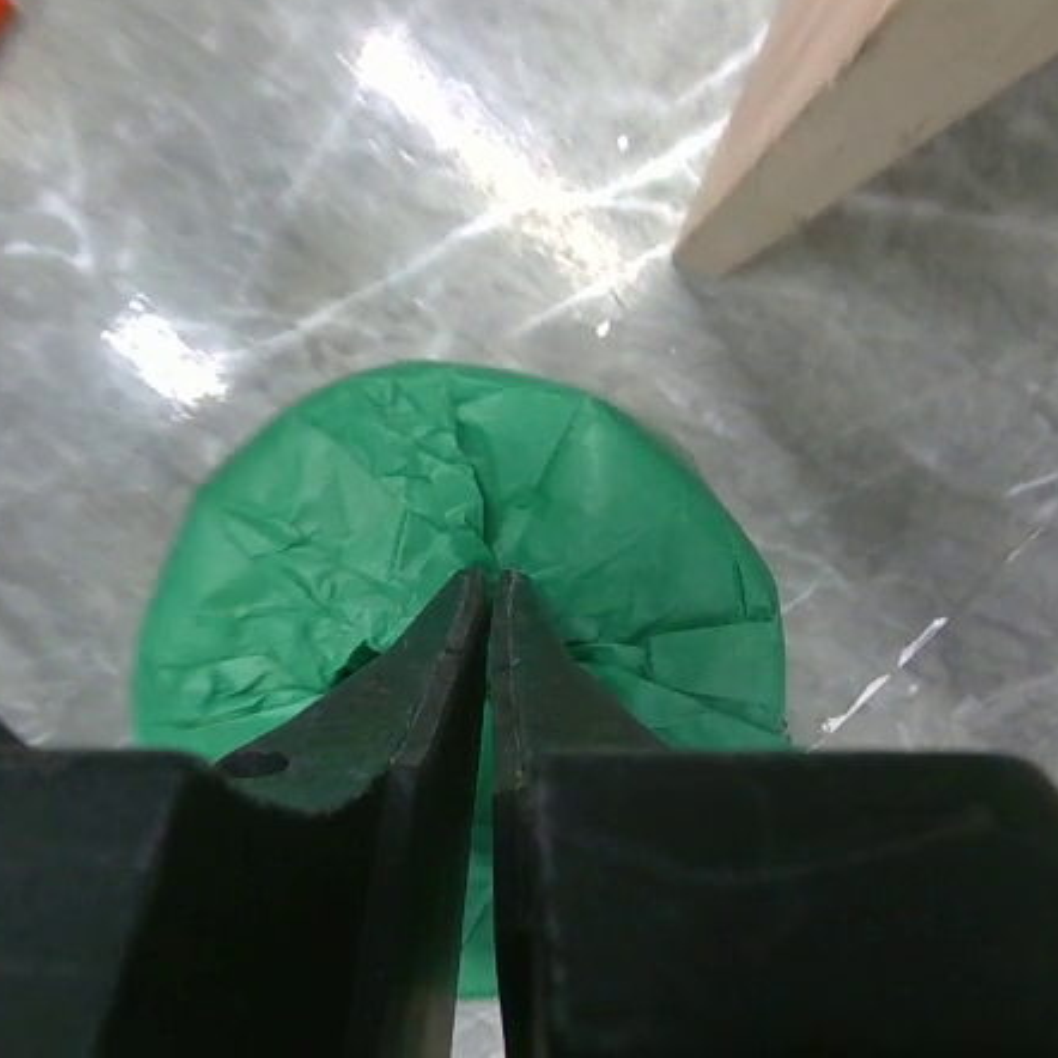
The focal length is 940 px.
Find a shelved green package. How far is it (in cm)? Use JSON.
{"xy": [415, 472], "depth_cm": 14.6}
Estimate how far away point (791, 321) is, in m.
0.256
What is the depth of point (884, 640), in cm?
26.3
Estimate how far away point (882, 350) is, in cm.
25.6
